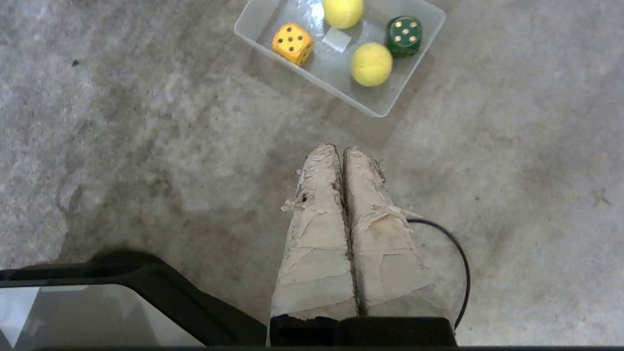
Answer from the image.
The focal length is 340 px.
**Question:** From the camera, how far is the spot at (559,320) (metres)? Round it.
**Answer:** 0.56

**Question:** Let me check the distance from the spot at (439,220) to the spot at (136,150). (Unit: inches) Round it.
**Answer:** 21

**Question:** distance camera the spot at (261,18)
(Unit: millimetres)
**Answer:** 554

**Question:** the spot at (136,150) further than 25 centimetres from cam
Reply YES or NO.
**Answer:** YES.

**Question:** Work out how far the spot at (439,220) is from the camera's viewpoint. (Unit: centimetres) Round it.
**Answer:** 56

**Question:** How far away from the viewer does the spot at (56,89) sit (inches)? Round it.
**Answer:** 24

